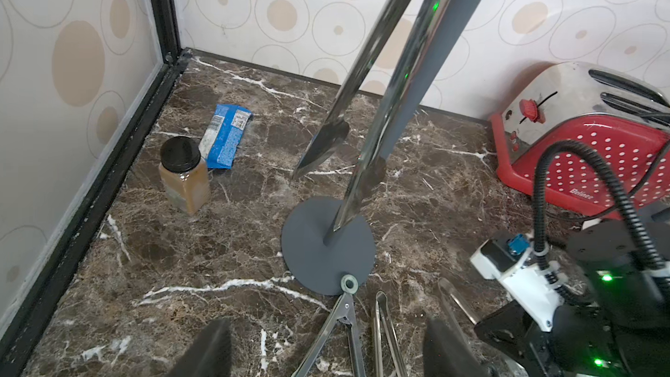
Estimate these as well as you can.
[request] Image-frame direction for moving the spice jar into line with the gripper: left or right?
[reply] right
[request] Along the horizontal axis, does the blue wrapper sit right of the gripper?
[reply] no
